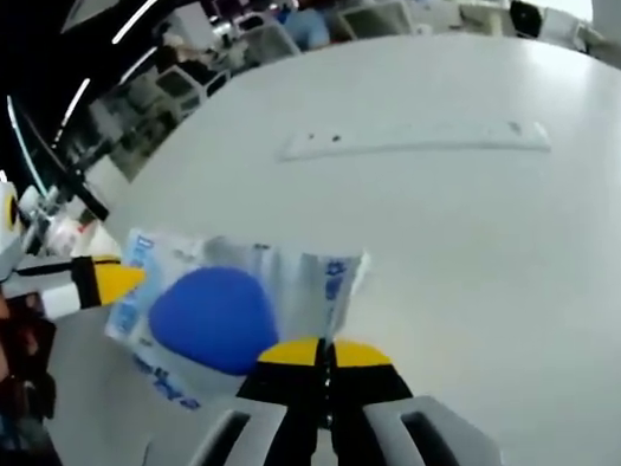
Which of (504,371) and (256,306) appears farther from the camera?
(256,306)

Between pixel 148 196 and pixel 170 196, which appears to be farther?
pixel 148 196

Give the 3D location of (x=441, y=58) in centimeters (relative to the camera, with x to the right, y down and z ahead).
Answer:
(24.4, -32.9, 33.8)

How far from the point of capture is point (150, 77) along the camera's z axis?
355.3 cm

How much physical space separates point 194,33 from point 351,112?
19.301 feet

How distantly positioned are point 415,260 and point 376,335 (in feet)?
0.174

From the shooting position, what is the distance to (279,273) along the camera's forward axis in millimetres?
167

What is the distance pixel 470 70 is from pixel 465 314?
39.3cm

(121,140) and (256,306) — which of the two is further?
(121,140)

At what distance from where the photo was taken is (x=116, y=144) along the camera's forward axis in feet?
11.212

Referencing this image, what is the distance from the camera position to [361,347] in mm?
93

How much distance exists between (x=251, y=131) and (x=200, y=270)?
252mm

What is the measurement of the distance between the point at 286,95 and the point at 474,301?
438mm

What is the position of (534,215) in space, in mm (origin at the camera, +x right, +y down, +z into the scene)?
(162, -11, 127)

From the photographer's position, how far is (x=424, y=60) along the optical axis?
1.137 ft

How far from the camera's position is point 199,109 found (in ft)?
2.104

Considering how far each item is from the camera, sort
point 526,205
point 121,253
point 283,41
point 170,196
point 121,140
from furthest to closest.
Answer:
point 121,140
point 283,41
point 170,196
point 121,253
point 526,205

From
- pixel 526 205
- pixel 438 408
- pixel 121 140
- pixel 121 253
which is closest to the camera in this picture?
pixel 438 408

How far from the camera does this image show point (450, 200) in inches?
6.47

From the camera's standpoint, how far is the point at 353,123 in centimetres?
27.0

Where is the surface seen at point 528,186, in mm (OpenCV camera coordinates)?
(174, -37, 142)

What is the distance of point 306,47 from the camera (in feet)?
4.505

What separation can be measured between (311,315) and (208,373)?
7.7 cm
